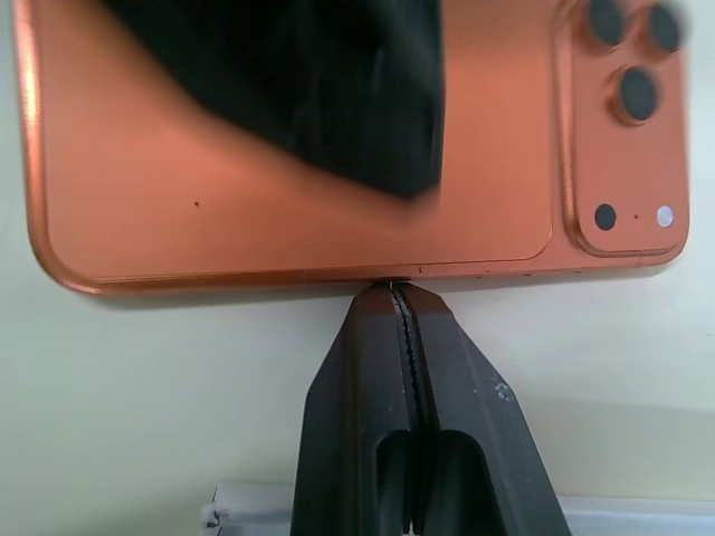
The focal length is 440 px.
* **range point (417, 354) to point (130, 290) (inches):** 2.1
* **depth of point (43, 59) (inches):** 2.9
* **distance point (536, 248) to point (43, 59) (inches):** 4.2
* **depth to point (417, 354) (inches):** 2.7
